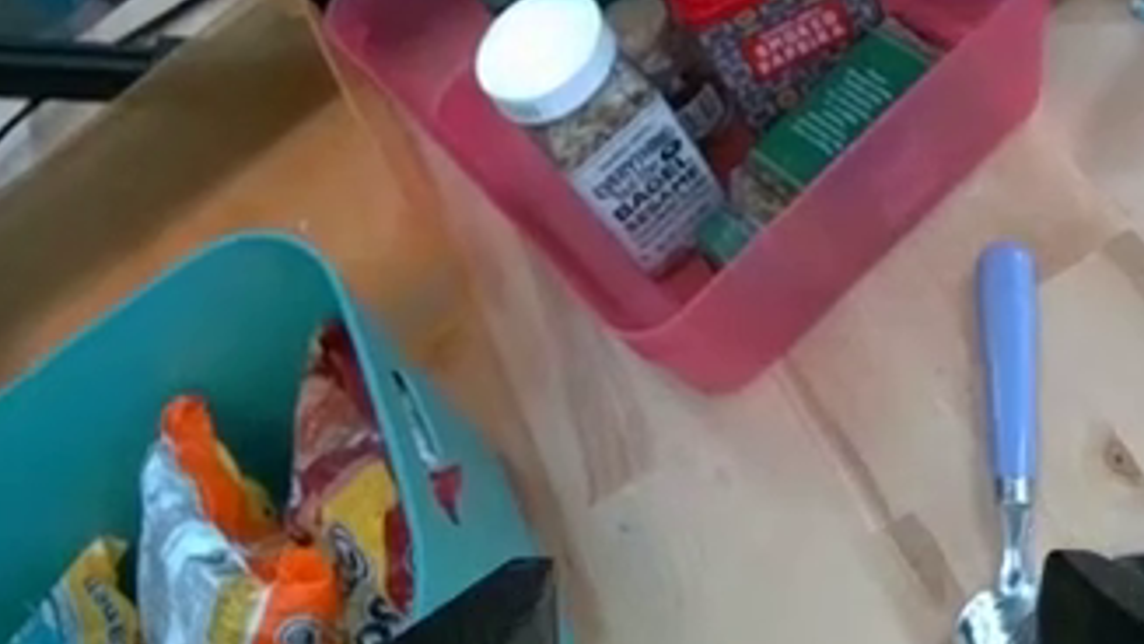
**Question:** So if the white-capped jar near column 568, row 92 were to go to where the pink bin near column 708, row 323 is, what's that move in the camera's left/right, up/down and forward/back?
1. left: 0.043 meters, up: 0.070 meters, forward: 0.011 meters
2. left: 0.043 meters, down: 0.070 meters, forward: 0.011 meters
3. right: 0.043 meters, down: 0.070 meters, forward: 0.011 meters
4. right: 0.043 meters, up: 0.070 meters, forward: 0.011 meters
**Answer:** 3.

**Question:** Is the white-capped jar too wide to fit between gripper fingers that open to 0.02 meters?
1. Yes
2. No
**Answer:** 1.

